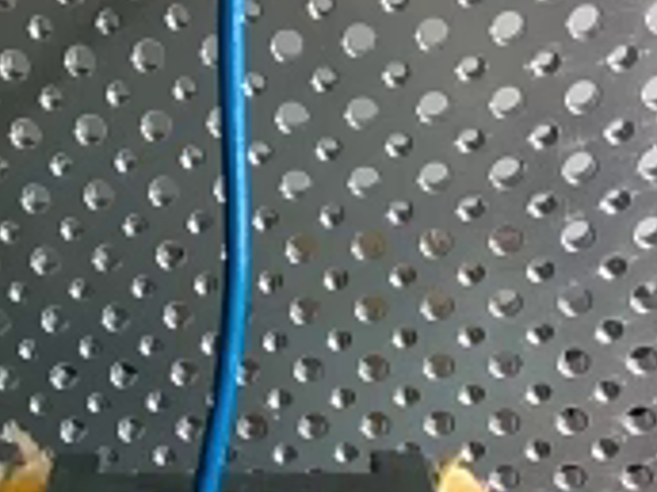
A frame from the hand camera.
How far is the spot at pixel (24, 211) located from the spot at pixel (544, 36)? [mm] Roughly 159 mm.
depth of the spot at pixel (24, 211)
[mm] Roughly 348 mm.
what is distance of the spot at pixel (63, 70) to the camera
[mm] Roughly 334 mm.
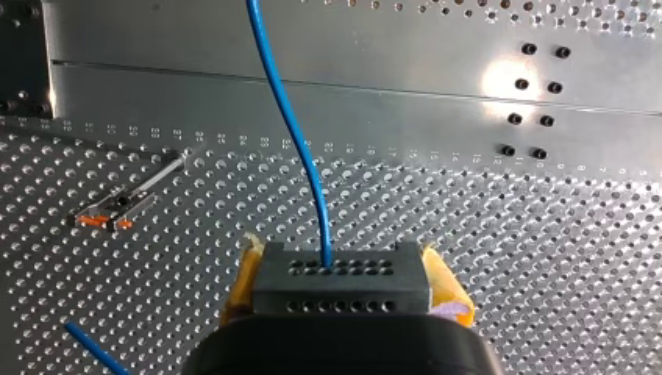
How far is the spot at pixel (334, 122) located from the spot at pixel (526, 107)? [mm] Roughly 175 mm.
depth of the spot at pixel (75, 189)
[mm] Roughly 449 mm.
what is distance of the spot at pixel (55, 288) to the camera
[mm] Roughly 481 mm.
